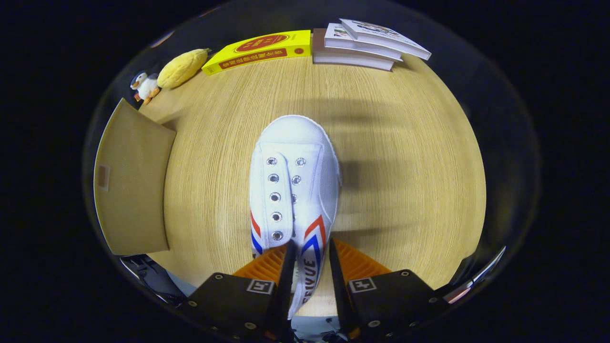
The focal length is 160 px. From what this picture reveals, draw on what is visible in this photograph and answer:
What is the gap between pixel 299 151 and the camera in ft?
0.45

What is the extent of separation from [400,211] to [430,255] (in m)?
0.10

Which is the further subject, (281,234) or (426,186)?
(426,186)

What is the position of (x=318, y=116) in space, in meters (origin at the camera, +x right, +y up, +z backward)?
(0.011, 0.096, -0.201)

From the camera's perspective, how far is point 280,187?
130 millimetres

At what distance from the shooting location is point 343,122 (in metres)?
0.20

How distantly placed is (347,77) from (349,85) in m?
0.03

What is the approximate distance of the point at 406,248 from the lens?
0.497 ft

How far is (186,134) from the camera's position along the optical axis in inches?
8.34

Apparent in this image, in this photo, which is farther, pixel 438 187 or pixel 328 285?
pixel 438 187

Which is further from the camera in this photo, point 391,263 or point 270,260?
point 391,263

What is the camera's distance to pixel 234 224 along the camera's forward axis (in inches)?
6.74

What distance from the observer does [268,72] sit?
0.754 feet

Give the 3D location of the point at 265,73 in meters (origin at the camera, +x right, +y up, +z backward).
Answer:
(-0.087, 0.231, -0.230)

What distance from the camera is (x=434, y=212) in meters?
0.16

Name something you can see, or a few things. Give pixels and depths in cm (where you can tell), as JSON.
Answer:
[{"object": "light wooden table", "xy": [405, 166], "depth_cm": 17.9}, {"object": "small white duck toy", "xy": [145, 86]}, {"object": "yellow plush toy", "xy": [182, 68]}]

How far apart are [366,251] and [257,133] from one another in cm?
22.3

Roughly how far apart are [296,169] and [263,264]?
0.09 m
